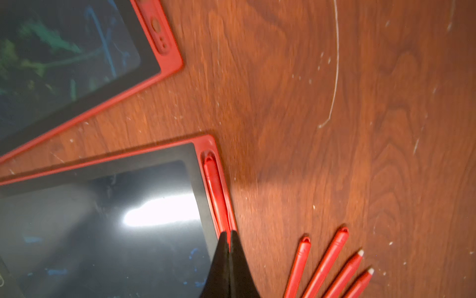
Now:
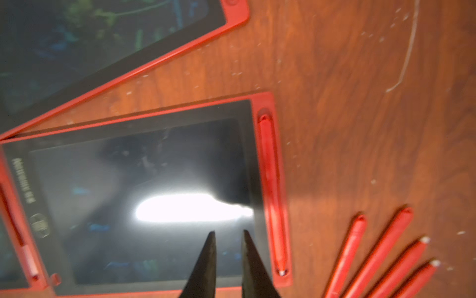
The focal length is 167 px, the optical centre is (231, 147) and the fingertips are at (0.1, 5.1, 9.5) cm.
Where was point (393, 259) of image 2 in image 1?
[337, 270]
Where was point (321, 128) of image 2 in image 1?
[263, 163]
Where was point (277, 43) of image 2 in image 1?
[214, 87]
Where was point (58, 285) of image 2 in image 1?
out of view
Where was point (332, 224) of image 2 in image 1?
[281, 247]
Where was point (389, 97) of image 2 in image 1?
[321, 132]
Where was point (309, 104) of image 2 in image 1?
[250, 142]
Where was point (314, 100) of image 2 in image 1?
[255, 138]
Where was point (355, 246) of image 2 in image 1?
[302, 264]
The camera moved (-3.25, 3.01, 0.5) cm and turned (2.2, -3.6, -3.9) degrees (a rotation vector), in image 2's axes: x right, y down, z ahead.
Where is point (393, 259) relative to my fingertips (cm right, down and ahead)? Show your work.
Same point in image 1: (337, 270)
Lens distortion: small
Without the rotation = (337, 270) rotated by (-2.2, 3.6, 3.9) degrees = (346, 294)
Disparity in x = 346 - 393 = -47 px
Pixels from centre = 346 - 231 = 115 px
Depth = (focal length · move right - pixels from centre · move ahead) / disparity = (167 · (-3.25) - 115 · 0.5) / (-47) = (-542.75 - 57.5) / (-47) = -600.25 / (-47) = 12.8 cm
Right of the camera ≈ 12.4 cm
Down from the camera ≈ 8.0 cm
From the fingertips = (right, down, depth) - fingertips = (12.4, 8.0, 12.8) - (0.1, 5.1, 9.5) = (12.3, 2.9, 3.3) cm
If I closed now, would that point be between the fingertips? no
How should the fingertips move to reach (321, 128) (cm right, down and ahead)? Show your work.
Same point in image 1: (263, 163)
Lens distortion: small
Without the rotation = (263, 163) rotated by (-2.2, 3.6, 3.9) degrees = (273, 172)
Disparity in x = 273 - 321 = -48 px
Pixels from centre = 273 - 231 = 42 px
Depth = (focal length · move right - pixels from centre · move ahead) / disparity = (167 · (-3.25) - 42 · 0.5) / (-48) = (-542.75 - 21) / (-48) = -563.75 / (-48) = 11.7 cm
Right of the camera = (x - centre x) · depth / focal length = (321 - 231) · 11.7 / 167 = 6.3 cm
Down from the camera = (y - centre y) · depth / focal length = (128 - 147) · 11.7 / 167 = -1.3 cm
From the fingertips = (right, down, depth) - fingertips = (6.3, -1.3, 11.7) - (0.1, 5.1, 9.5) = (6.2, -6.4, 2.2) cm
If I closed now, would that point be between the fingertips? no
